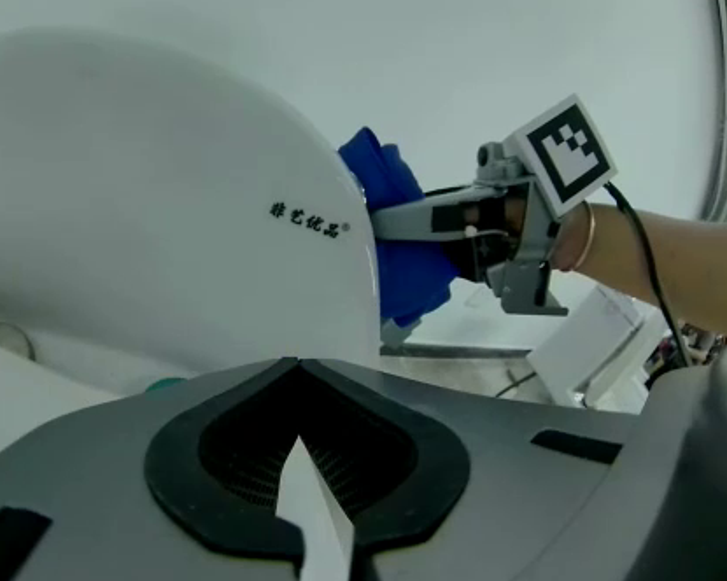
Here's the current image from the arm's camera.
how far is it pixel (270, 378) to pixel (298, 224)
Answer in inches. 3.9 inches
Distance of pixel (310, 4) relative to pixel (487, 86) (inches)? 16.0 inches
Tell me the distance from the camera to pixel (431, 226). Answer in inches. 8.0 inches
Tell me how far it is between pixel (403, 133) and pixel (281, 30). Answer in inches. 12.0 inches
How much distance separates the camera from pixel (487, 86) (inches)? 18.3 inches
Tell me the distance from the viewpoint to pixel (281, 30). Answer in inches. 10.7 inches
camera-to-pixel (298, 224) minus camera-to-pixel (270, 378) (inches)? 2.6 inches
Work out how far pixel (310, 4) is from the camera's viewpoint. Answer in inches. 10.1 inches
